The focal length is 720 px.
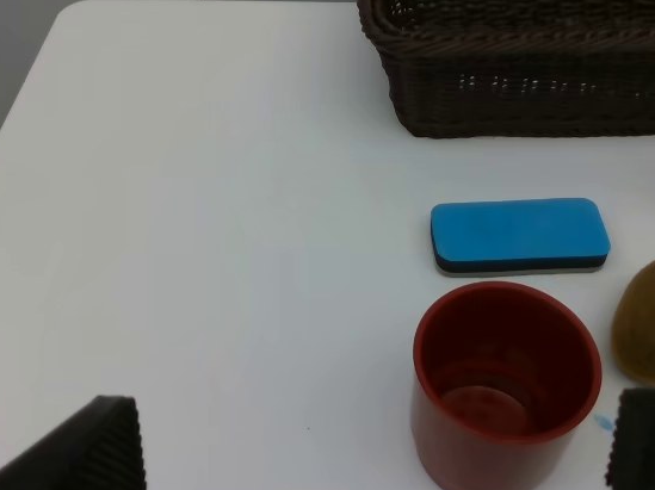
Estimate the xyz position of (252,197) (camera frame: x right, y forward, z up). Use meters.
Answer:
(-0.054, 0.524, 0.034)

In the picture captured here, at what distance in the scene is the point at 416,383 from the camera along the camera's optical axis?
1.142 feet

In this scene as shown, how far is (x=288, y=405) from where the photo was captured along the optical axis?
0.419m

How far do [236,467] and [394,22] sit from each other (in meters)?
0.399

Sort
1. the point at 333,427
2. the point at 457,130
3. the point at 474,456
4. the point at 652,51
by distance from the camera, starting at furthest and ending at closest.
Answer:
the point at 457,130 → the point at 652,51 → the point at 333,427 → the point at 474,456

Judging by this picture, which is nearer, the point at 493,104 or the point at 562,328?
the point at 562,328

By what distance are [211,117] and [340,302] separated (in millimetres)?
209

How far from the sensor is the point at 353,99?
1.960 ft

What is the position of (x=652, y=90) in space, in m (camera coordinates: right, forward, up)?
(0.233, 0.518, 0.112)

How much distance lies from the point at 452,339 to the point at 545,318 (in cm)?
5.0

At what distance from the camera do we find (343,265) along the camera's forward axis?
0.482 metres

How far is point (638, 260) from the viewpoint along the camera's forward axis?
1.593 feet

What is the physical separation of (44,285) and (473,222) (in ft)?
0.923

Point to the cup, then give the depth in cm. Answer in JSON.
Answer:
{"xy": [506, 390], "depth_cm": 41.0}

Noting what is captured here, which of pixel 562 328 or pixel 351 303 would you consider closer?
pixel 562 328

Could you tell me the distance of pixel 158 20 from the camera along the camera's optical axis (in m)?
0.673

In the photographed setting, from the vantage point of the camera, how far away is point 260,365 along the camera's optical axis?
1.427ft

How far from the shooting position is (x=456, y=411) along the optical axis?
40.5cm
